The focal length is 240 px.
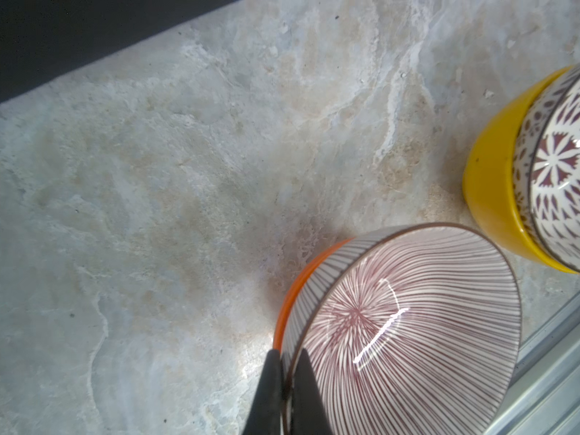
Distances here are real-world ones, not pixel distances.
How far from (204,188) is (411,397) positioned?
163mm

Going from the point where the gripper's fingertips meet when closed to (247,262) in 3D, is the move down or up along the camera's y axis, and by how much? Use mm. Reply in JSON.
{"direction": "up", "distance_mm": 23}

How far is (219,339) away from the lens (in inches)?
6.53

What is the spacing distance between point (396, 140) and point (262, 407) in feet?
0.593

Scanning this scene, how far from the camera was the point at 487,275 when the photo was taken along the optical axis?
0.114 meters

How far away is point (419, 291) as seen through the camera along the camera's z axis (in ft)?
0.431

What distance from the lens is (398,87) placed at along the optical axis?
18.5 cm

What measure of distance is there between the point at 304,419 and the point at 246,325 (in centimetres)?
11.6

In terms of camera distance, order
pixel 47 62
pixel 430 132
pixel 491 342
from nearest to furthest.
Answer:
pixel 491 342 < pixel 47 62 < pixel 430 132

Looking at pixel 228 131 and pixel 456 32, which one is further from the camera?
pixel 456 32

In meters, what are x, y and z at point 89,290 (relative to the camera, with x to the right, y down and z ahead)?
(-0.127, 0.043, 0.151)

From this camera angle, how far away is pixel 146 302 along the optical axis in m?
0.157

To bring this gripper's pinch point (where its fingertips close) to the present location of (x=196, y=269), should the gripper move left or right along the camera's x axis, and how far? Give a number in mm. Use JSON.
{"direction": "left", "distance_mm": 61}

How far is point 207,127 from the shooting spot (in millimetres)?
162

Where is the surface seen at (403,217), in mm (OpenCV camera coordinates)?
(87, 0, 188)

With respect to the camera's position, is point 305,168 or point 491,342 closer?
point 491,342

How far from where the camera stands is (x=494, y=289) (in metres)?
0.114

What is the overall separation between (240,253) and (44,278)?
119 millimetres

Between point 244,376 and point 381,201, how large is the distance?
154mm

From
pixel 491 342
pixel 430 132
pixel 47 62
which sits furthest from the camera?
pixel 430 132

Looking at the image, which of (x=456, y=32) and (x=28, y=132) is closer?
(x=28, y=132)

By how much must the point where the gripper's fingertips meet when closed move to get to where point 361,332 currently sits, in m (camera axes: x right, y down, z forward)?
(0.043, 0.008, 0.045)

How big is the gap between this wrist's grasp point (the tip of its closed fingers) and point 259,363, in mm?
92

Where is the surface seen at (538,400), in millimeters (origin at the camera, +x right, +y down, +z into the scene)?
(219, 150, 215)

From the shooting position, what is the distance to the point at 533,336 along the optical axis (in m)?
0.212

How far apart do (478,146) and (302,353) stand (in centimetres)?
16.5

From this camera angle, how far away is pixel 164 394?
0.160 meters
